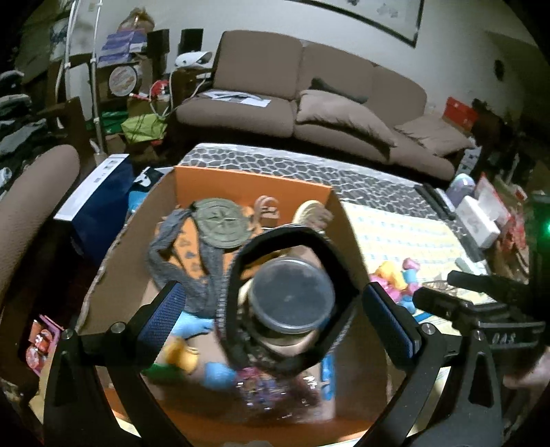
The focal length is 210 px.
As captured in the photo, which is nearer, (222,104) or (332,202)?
(332,202)

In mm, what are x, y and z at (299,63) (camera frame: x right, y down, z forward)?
(175, -1100, 1178)

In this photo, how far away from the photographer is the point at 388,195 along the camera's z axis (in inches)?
20.24

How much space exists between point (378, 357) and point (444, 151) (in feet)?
5.108

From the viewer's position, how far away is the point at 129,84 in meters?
0.934

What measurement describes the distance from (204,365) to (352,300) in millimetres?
160

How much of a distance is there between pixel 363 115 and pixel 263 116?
49.0 cm

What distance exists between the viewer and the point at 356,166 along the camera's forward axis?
600mm

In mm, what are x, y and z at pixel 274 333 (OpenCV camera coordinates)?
(0, 108, 186)

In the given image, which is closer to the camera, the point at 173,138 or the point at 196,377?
the point at 196,377

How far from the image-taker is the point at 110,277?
146 mm

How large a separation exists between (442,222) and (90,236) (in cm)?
108.0

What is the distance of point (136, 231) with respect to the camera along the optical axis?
7.63 inches

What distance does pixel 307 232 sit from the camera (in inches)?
8.45

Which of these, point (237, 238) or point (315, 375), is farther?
point (237, 238)

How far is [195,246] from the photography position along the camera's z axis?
0.238 metres

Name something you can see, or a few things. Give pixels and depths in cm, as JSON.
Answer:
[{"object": "round lidded jar", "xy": [291, 295], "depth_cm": 19.2}, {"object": "orange cardboard box", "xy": [250, 181], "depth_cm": 28.4}, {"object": "bronze disc", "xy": [222, 224], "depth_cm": 25.7}, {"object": "brown sofa", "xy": [309, 92], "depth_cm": 97.9}]

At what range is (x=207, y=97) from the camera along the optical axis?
3.100ft
